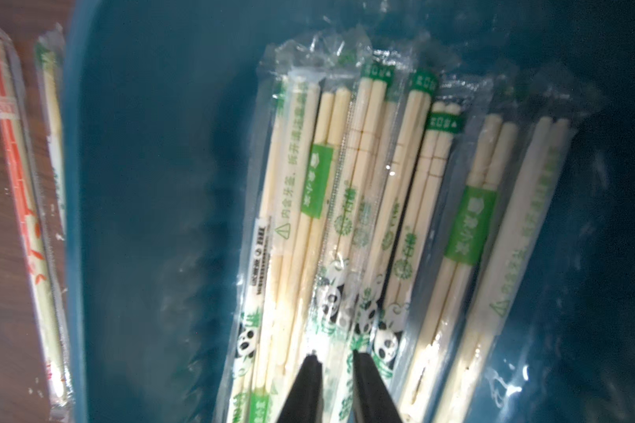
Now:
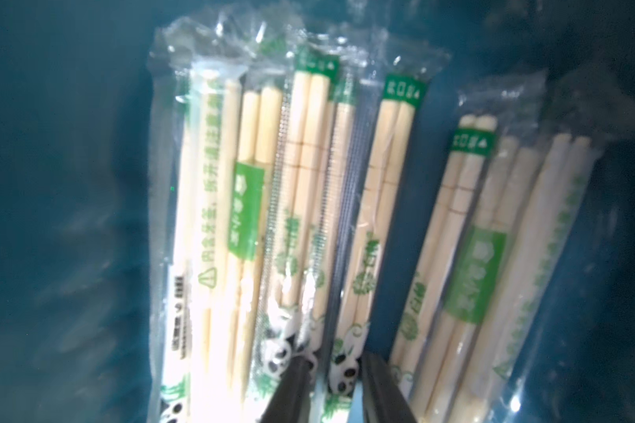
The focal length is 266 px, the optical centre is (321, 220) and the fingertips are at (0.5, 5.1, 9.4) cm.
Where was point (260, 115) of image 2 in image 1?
[333, 109]
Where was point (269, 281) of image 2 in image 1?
[329, 237]
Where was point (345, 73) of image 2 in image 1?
[398, 79]
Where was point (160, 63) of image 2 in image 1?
[266, 70]
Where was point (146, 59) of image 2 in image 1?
[256, 66]
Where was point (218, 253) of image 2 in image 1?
[293, 212]
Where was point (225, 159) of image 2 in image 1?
[304, 141]
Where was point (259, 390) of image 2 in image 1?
[314, 327]
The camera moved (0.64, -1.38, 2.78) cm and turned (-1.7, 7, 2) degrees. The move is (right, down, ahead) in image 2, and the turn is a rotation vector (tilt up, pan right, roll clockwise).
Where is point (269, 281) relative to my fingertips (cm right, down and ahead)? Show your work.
Match in image 1: (329, 237)
Lens distortion: small
Without the rotation = (329, 237) rotated by (1.7, -7, -2) degrees = (297, 229)
Disparity in y = 229 - 281 = -52 px
Pixels from centre = 229 - 220 = 9 px
Depth = (focal length * move down - pixels from centre * move ahead) / disparity = (266 * (-1.38) - 9 * 2.78) / (-52) = (-367.08 - 25.02) / (-52) = -392.1 / (-52) = 7.5 cm
Right of the camera = (x - centre x) * depth / focal length = (269 - 321) * 7.5 / 266 = -1.5 cm
Down from the camera = (y - centre y) * depth / focal length = (281 - 220) * 7.5 / 266 = 1.7 cm
Offset = (right, down, depth) - fingertips = (-1.5, 1.7, 7.5) - (0.5, 5.1, 9.4) = (-2.0, -3.4, -1.9) cm
Is that point where the fingertips would close? no
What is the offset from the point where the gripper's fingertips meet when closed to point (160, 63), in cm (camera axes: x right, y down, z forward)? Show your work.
Match in image 1: (266, 70)
Lens distortion: small
Without the rotation = (266, 70) rotated by (1.7, -7, -2) degrees = (224, 57)
Disparity in x = 224 - 160 = 64 px
Pixels from centre = 224 - 321 = -97 px
Depth = (focal length * move right - pixels from centre * move ahead) / disparity = (266 * 0.64 - (-97) * 2.78) / 64 = (170.24 - (-269.66)) / 64 = 439.9 / 64 = 6.9 cm
Right of the camera ~ -4.2 cm
Down from the camera ~ -3.8 cm
Offset = (right, down, depth) - fingertips = (-4.2, -3.8, 6.9) - (0.5, 5.1, 9.4) = (-4.7, -8.9, -2.5) cm
Is that point where the fingertips would close? no
